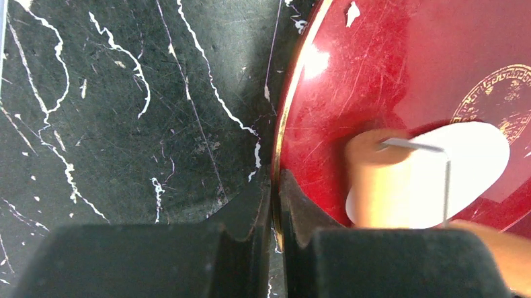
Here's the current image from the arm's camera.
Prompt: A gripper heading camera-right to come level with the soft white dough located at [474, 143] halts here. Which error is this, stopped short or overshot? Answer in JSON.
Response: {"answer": "stopped short"}

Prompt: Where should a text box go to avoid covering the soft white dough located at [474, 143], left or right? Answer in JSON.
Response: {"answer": "left"}

